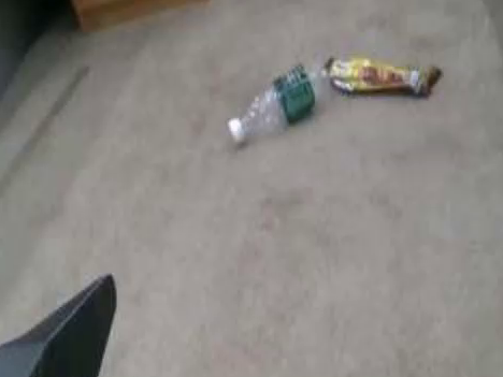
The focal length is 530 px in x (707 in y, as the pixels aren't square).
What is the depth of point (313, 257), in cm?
67.0
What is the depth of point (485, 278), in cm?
57.5
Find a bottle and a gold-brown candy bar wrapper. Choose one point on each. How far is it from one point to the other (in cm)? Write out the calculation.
Bottle: pixel (298, 90), depth ≈ 86.1 cm
Gold-brown candy bar wrapper: pixel (355, 74), depth ≈ 90.3 cm
Offset in the image plane ≈ 10.1 cm
Depth offset = 90.3 - 86.1 = 4.2 cm
Total distance = √(offset in the image plane² + depth offset²) = √(10.1² + 4.2²) = 10.9 cm
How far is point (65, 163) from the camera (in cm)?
102.8
